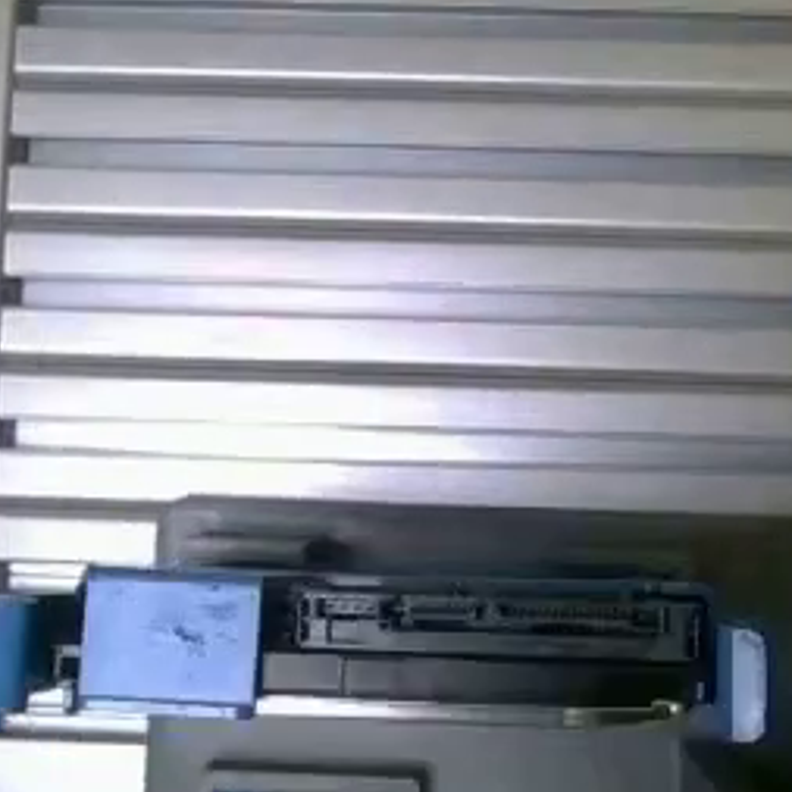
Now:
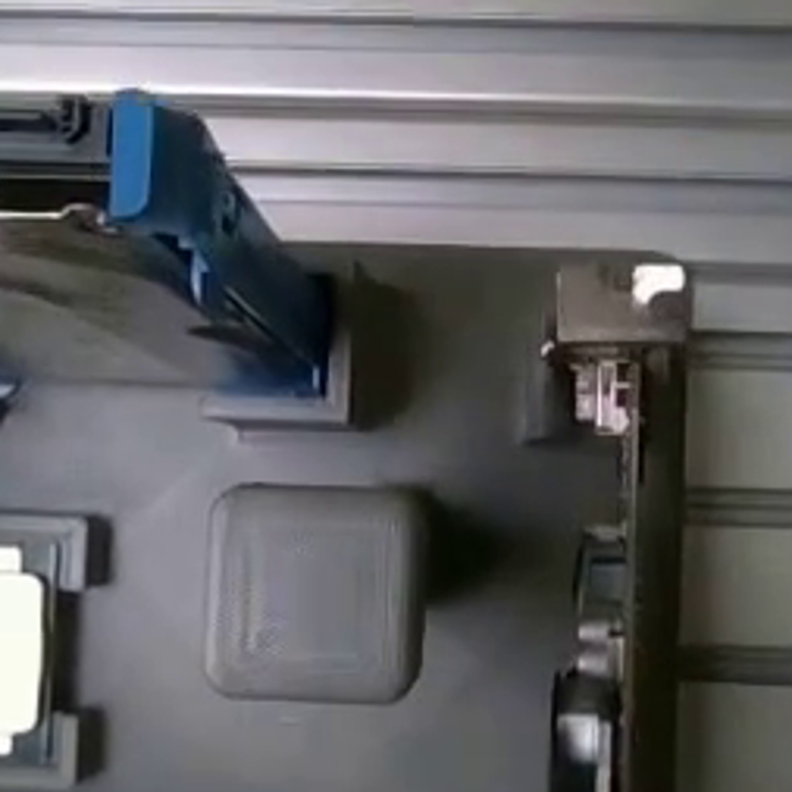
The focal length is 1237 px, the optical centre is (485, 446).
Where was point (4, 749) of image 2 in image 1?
out of view
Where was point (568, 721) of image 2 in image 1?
out of view
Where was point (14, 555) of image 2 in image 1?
out of view
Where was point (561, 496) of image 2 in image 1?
out of view
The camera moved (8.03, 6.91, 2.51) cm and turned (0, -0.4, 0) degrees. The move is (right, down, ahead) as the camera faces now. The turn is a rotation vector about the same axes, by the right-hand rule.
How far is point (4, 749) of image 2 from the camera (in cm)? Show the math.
Match in image 1: out of view, so can't triangulate
Depth by eye ≈ 29.4 cm
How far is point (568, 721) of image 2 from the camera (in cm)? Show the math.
Match in image 1: out of view, so can't triangulate
Depth by eye ≈ 22.6 cm
